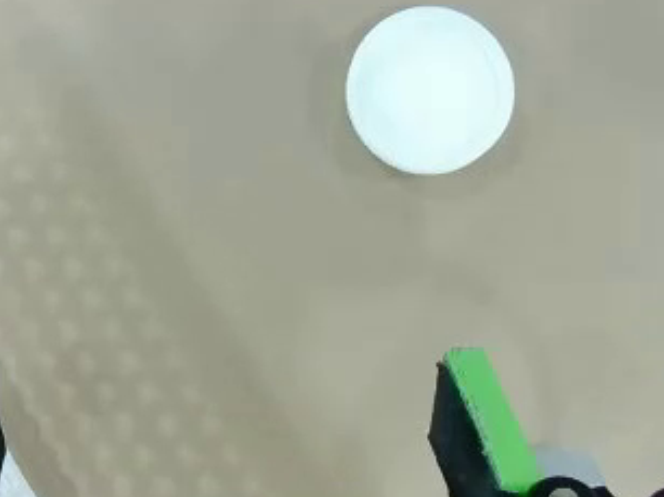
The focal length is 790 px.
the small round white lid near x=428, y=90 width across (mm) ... 53
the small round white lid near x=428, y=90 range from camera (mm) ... 240
